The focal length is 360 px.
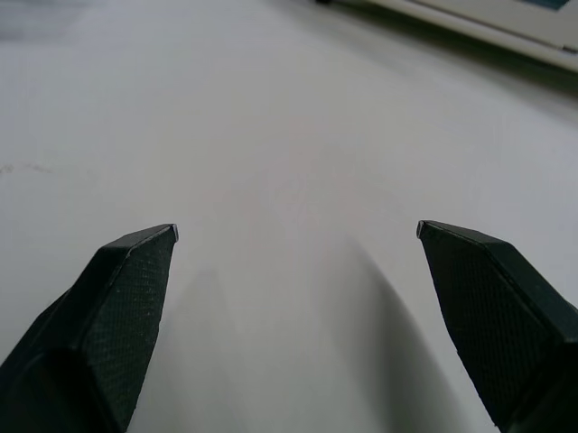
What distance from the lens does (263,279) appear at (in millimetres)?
116

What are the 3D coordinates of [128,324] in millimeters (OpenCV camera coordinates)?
(-30, 22, 69)

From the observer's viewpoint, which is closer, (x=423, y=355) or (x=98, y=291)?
(x=98, y=291)

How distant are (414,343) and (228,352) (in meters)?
0.054

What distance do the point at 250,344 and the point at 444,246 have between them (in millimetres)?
58

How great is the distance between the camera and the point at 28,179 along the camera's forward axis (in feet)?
0.447

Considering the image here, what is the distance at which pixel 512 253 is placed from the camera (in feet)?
0.231

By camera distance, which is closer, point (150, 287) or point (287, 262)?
point (150, 287)

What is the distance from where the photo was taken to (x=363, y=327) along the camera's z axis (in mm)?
107

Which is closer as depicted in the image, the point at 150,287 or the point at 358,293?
the point at 150,287

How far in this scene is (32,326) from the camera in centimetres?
6.0

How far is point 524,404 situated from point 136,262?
0.255ft

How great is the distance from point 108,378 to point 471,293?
0.238 feet

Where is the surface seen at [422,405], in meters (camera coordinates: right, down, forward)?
(0.036, 0.049, 0.091)

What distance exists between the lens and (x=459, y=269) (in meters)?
0.080

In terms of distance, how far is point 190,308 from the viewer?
0.347 ft

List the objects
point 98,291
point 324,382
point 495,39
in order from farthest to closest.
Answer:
point 495,39 → point 324,382 → point 98,291

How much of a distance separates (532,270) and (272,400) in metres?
0.067

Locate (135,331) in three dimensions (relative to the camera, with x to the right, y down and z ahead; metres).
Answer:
(-0.030, 0.024, 0.073)

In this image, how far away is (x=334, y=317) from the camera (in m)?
0.108

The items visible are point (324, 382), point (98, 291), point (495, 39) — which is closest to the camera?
point (98, 291)

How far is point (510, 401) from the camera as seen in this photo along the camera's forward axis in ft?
0.209

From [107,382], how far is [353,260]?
0.084 metres
